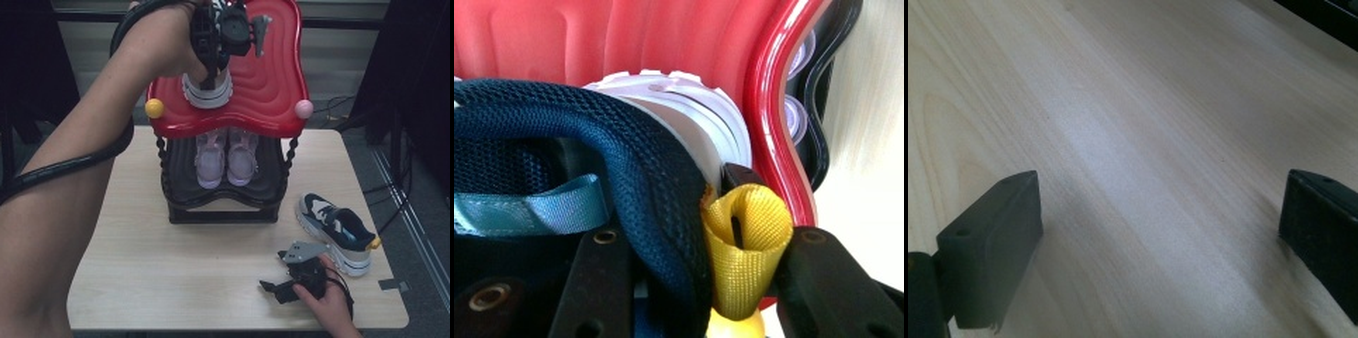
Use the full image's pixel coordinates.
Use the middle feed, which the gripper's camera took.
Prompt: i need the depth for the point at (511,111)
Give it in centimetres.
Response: The point at (511,111) sits about 7.4 cm away.

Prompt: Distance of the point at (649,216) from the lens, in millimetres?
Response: Its depth is about 72 mm.

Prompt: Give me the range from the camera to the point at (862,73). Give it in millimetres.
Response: Its depth is about 396 mm.

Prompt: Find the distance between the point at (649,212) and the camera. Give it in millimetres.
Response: The depth is 72 mm.

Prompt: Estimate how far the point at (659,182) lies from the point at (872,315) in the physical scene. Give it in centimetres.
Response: ~4.8 cm

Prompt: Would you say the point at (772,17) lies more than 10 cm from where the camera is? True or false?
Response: True

